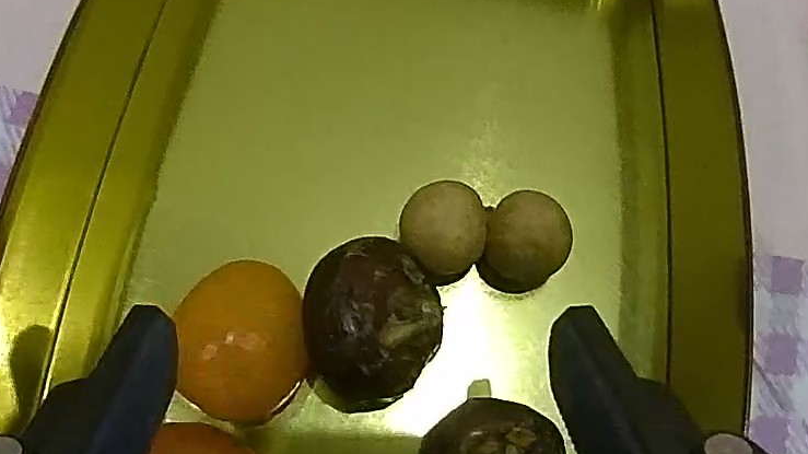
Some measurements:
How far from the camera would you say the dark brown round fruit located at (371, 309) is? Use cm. 14.9 cm
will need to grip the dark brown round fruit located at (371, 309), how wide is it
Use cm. 3.3 cm
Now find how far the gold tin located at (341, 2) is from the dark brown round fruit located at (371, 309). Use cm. 11.9 cm
